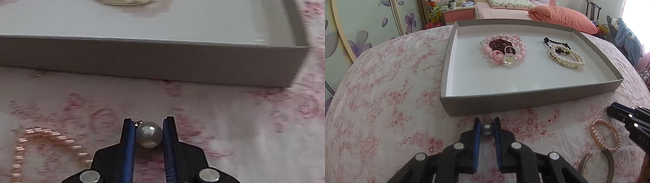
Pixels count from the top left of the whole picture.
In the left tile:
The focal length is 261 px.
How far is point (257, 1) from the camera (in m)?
0.186
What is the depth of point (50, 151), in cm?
12.6
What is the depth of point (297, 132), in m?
0.119
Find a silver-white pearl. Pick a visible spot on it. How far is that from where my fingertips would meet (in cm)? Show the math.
Where the fingertips would meet: pixel (151, 133), depth ~ 12.9 cm
Silver-white pearl: pixel (149, 136), depth ~ 12.0 cm
Forward = object depth - fingertip depth = 12.0 - 12.9 = -0.9 cm
Right of the fingertips ~ -0.1 cm
Down from the fingertips ~ -0.1 cm
Distance = sqrt(forward**2 + right**2 + down**2) = sqrt((-0.9)**2 + (-0.1)**2 + (-0.1)**2) = 0.9 cm
